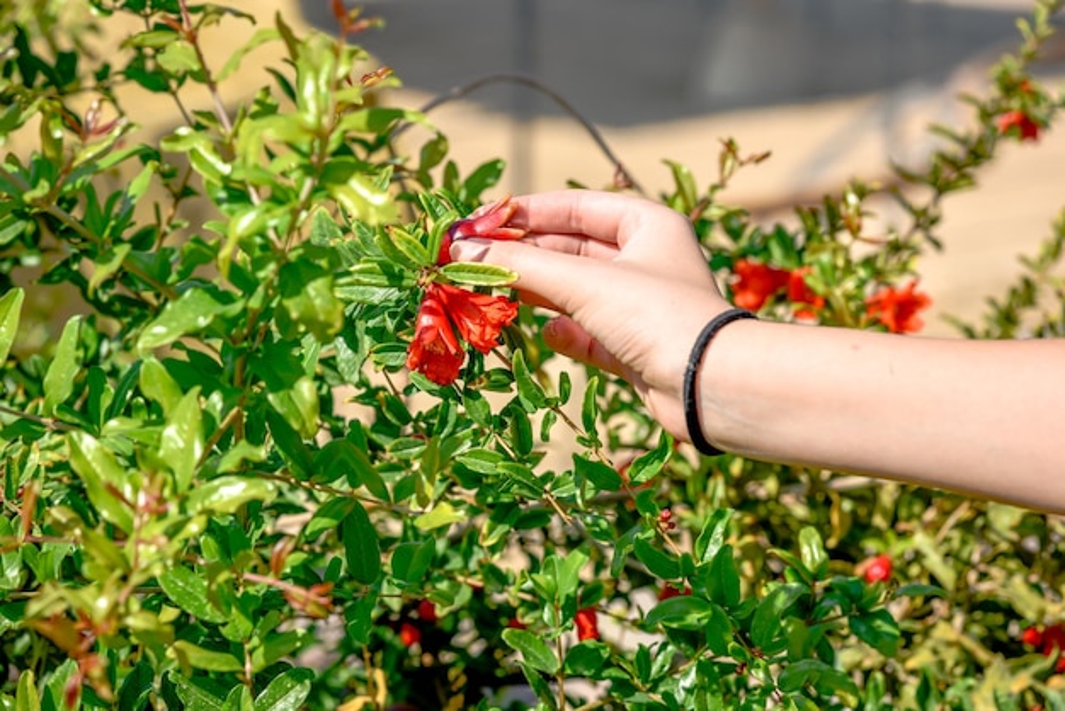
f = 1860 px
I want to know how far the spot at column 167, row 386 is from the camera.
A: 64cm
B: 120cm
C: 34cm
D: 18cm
A
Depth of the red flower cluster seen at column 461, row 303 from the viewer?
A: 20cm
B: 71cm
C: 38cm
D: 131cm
B
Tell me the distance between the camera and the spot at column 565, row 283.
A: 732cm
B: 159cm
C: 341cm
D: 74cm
D
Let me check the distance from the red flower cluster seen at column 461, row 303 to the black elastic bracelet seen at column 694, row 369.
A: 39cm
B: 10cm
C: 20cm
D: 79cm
B
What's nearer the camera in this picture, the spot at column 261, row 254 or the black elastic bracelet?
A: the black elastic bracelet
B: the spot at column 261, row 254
B
